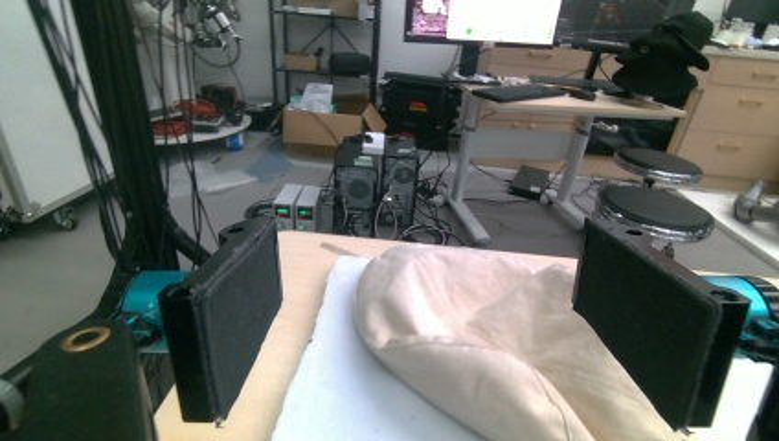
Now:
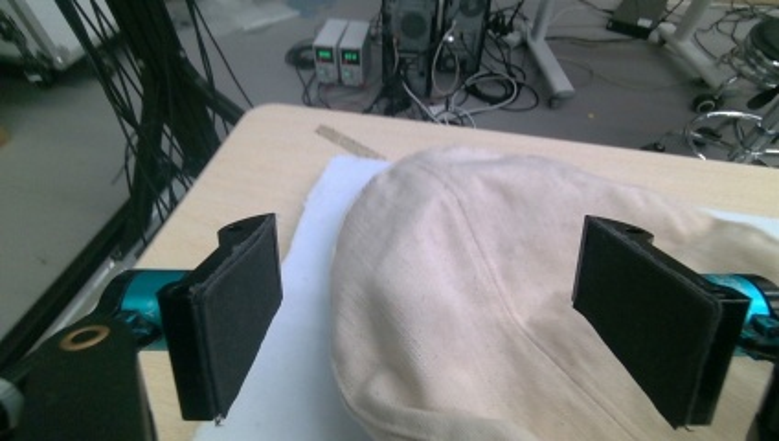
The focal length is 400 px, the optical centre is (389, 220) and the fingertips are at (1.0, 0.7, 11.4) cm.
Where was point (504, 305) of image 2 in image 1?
[452, 316]
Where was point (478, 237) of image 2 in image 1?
[434, 281]
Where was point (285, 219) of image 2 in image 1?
[312, 294]
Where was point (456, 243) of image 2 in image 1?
[424, 283]
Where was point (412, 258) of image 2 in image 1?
[404, 286]
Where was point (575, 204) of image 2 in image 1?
[481, 265]
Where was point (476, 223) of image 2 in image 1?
[433, 274]
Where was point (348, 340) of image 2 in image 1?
[375, 327]
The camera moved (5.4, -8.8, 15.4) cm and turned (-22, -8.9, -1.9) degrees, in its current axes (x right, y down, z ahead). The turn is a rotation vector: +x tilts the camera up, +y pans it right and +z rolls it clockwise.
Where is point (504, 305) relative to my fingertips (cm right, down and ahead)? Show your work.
Match in image 1: (452, 316)
Lens distortion: small
Corrected for the turn = (452, 316) rotated by (22, 8.9, 1.9) degrees = (516, 164)
Disparity in y = 164 − 305 = -141 px
Pixels from centre = 164 − 220 = -56 px
Depth = (focal length × move down − pixels from centre × move ahead) / disparity = (400 × (-8.8) − (-56) × 15.4) / (-141) = (-3520 − (-862.4)) / (-141) = -2657.6 / (-141) = 18.8 cm
Right of the camera = (x − centre x) × depth / focal length = (504 − 389) × 18.8 / 400 = 5.4 cm
Down from the camera = (y − centre y) × depth / focal length = (305 − 220) × 18.8 / 400 = 4.0 cm
Offset = (right, down, depth) − fingertips = (5.4, 4.0, 18.8) − (1.0, 0.7, 11.4) = (4.4, 3.3, 7.4) cm
Is that point where the fingertips would close? no
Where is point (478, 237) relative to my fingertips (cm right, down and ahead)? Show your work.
Match in image 1: (434, 281)
Lens distortion: small
Corrected for the turn = (434, 281) rotated by (22, 8.9, 1.9) degrees = (501, 127)
Disparity in y = 127 − 237 = -110 px
Pixels from centre = 127 − 220 = -93 px
Depth = (focal length × move down − pixels from centre × move ahead) / disparity = (400 × (-8.8) − (-93) × 15.4) / (-110) = (-3520 − (-1432.2)) / (-110) = -2087.8 / (-110) = 19.0 cm
Right of the camera = (x − centre x) × depth / focal length = (478 − 389) × 19.0 / 400 = 4.2 cm
Down from the camera = (y − centre y) × depth / focal length = (237 − 220) × 19.0 / 400 = 0.8 cm
Offset = (right, down, depth) − fingertips = (4.2, 0.8, 19.0) − (1.0, 0.7, 11.4) = (3.2, 0.1, 7.6) cm
Is that point where the fingertips would close? no
